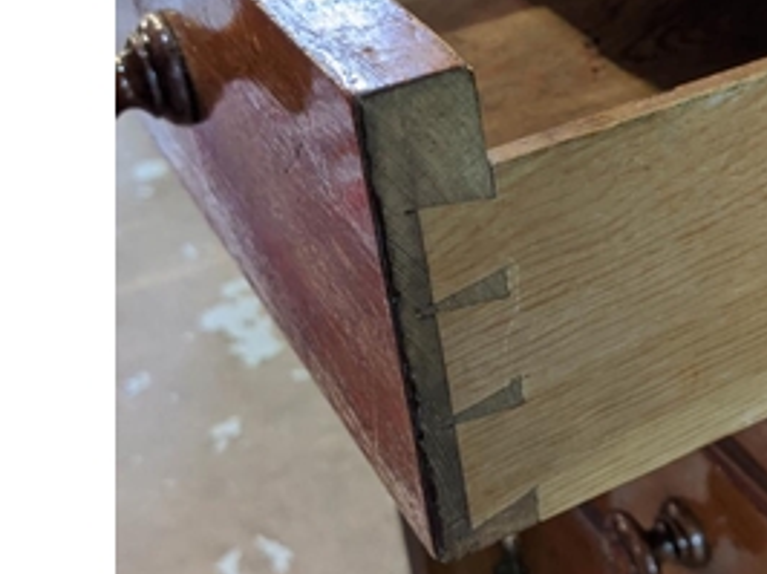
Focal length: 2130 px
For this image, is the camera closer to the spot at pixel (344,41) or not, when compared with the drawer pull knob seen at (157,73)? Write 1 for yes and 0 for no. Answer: 1
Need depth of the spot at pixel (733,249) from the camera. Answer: I'd estimate 65.7 cm.
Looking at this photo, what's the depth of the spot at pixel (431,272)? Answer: Approximately 59.4 cm.
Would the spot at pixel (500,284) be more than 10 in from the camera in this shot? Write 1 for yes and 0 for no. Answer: 1
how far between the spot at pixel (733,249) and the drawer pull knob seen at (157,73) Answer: Straight line: 20.4 cm.
